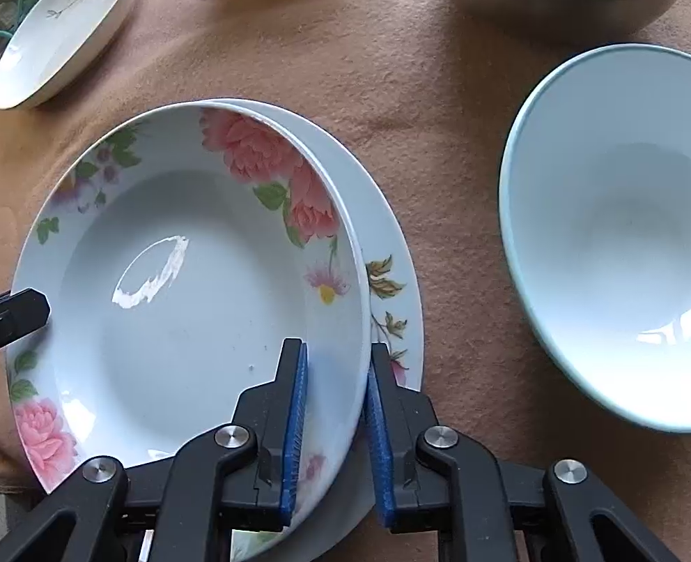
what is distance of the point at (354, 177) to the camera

142 mm

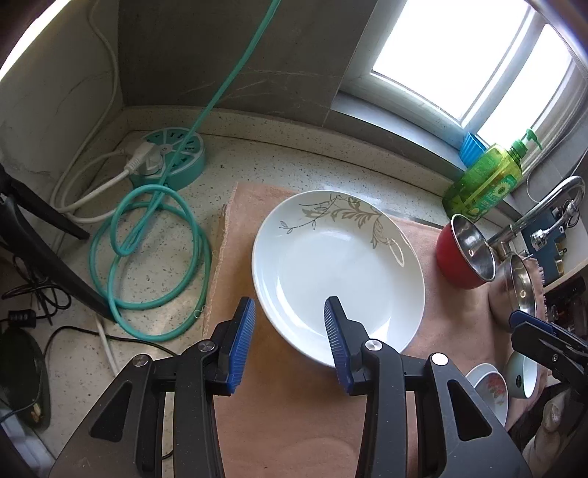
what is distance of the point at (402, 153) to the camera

365 mm

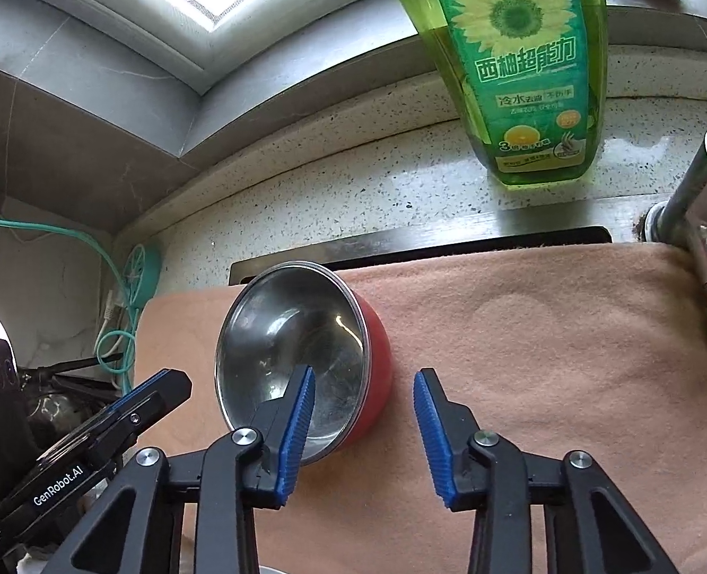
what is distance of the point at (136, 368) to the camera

356 mm

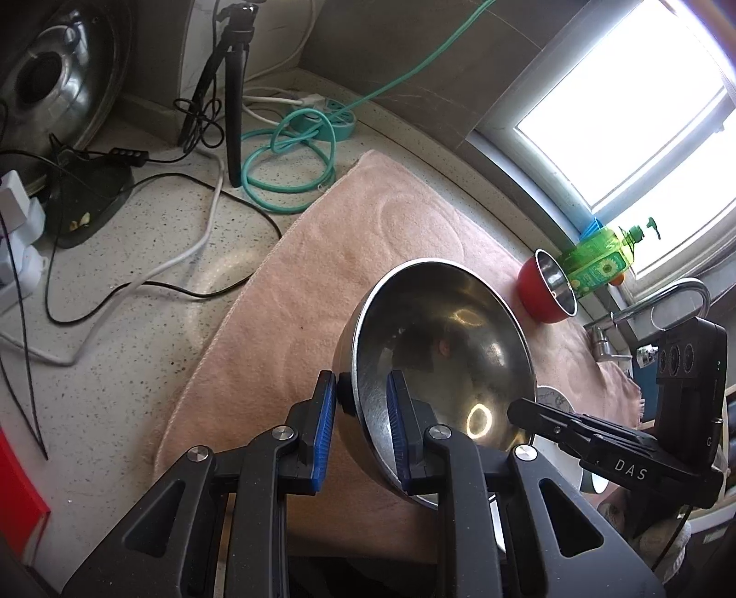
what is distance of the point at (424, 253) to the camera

311 mm

